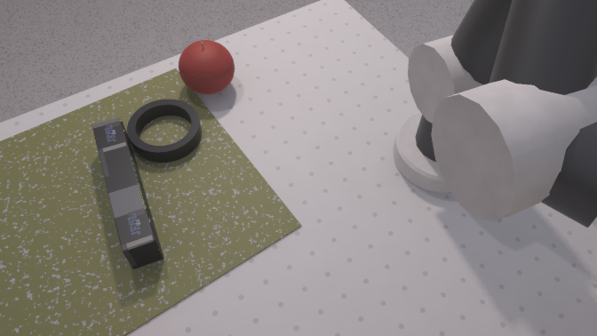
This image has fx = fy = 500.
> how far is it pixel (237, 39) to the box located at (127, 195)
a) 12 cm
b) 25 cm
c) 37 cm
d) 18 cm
c
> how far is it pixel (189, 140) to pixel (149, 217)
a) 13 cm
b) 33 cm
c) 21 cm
a
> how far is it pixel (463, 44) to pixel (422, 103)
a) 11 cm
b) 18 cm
a
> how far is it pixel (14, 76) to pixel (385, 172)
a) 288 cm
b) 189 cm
b
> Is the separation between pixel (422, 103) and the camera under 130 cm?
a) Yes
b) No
a
